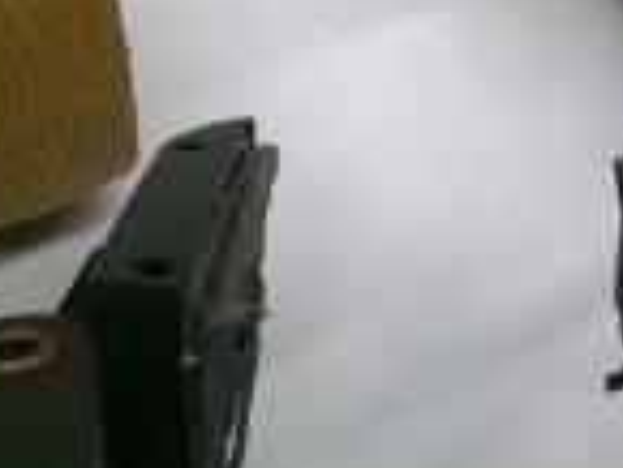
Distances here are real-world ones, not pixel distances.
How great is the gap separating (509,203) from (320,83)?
46 mm

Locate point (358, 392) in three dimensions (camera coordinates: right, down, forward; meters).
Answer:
(0.008, 0.026, 0.158)

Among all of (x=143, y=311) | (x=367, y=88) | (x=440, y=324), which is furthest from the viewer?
(x=367, y=88)

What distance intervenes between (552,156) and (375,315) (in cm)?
5.3

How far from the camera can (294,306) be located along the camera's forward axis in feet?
0.542

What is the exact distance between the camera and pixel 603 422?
15.8 centimetres

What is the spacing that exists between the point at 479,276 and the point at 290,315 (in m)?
0.036

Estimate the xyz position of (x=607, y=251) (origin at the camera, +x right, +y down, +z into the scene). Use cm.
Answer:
(5.7, 0.3, 17.7)

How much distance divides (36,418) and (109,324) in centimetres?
1.2

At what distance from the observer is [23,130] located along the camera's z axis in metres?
0.120

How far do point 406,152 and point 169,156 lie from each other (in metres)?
0.096

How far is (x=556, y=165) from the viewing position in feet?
0.613

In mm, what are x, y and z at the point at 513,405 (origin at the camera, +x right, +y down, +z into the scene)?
(34, 29, 159)

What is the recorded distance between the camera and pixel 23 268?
165mm

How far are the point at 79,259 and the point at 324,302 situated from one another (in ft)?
0.142

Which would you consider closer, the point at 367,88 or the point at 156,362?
the point at 156,362

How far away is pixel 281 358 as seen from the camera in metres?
0.160

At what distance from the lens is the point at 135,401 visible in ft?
0.249

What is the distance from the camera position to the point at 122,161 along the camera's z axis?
0.458ft

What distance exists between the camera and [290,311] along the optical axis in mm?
165

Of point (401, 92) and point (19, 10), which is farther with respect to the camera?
point (401, 92)

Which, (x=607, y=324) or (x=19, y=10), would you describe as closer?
(x=19, y=10)

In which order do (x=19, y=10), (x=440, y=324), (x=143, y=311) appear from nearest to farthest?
(x=143, y=311) < (x=19, y=10) < (x=440, y=324)
